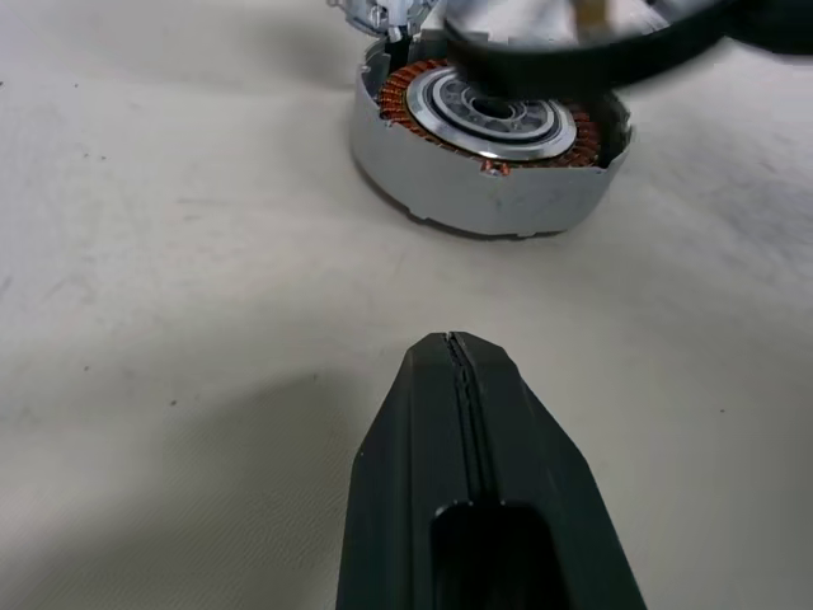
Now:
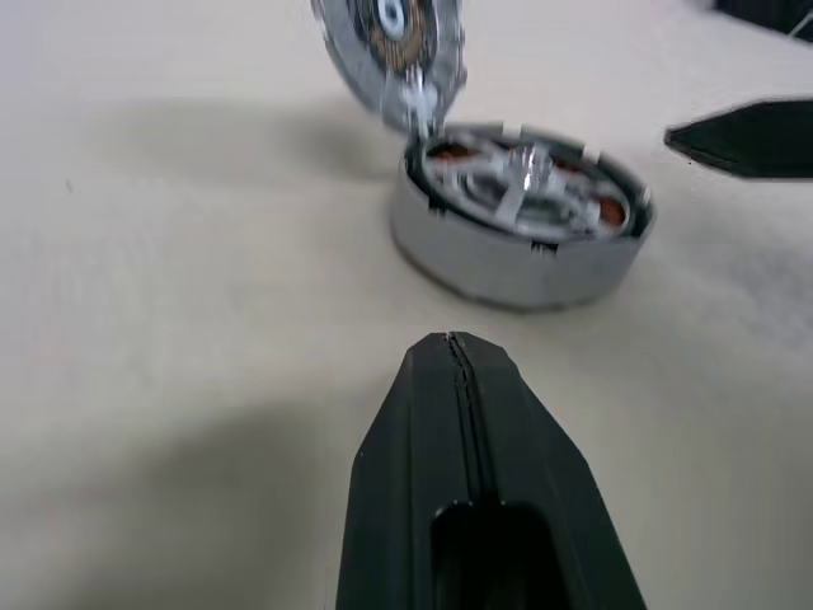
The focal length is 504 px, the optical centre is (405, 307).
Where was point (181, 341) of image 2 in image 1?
[105, 238]
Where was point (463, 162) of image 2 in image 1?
[435, 72]
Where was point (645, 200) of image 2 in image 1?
[627, 127]
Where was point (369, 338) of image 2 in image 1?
[304, 251]
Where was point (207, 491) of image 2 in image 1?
[104, 386]
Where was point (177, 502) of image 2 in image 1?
[71, 395]
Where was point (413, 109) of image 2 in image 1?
[383, 8]
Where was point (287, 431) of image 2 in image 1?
[198, 335]
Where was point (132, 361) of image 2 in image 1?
[51, 254]
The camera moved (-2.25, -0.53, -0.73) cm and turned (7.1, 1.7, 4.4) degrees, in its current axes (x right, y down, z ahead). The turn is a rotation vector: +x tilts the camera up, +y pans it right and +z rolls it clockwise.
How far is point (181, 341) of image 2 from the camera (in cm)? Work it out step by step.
Same point in image 1: (105, 238)
Lens distortion: small
Without the rotation = (105, 238) rotated by (-7.1, -1.7, -4.4) degrees = (84, 324)
Shift in x = 84 − 181 = -97 px
Pixels from centre = 84 − 405 = -321 px
Depth = (focal length × move right − pixels from centre × move ahead) ÷ shift = (504 × (-2.25) − (-321) × (-0.73)) ÷ (-97) = (-1134 − 234.33) ÷ (-97) = -1368.33 ÷ (-97) = 14.1 cm
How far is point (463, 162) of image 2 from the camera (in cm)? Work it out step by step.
Same point in image 1: (435, 72)
Lens distortion: small
Without the rotation = (435, 72) rotated by (-7.1, -1.7, -4.4) degrees = (404, 143)
Shift in x = 404 − 463 = -59 px
Pixels from centre = 404 − 405 = -1 px
Depth = (focal length × move right − pixels from centre × move ahead) ÷ shift = (504 × (-2.25) − (-1) × (-0.73)) ÷ (-59) = (-1134 − 0.73) ÷ (-59) = -1134.73 ÷ (-59) = 19.2 cm
